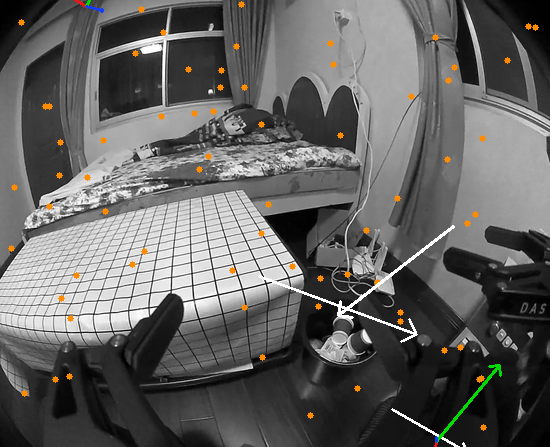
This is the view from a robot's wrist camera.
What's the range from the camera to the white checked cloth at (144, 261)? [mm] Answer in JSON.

{"result_mm": 434}

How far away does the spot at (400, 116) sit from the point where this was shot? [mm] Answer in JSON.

{"result_mm": 812}

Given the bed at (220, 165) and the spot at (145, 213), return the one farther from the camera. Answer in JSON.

{"result": "bed at (220, 165)"}

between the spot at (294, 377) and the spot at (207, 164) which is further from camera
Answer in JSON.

{"result": "spot at (207, 164)"}

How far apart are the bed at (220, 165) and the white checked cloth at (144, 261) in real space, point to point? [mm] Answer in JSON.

{"result_mm": 577}

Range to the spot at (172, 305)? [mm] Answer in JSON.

{"result_mm": 93}

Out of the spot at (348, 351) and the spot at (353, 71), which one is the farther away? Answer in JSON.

{"result": "spot at (353, 71)"}

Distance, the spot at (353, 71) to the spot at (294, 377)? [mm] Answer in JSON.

{"result_mm": 1585}

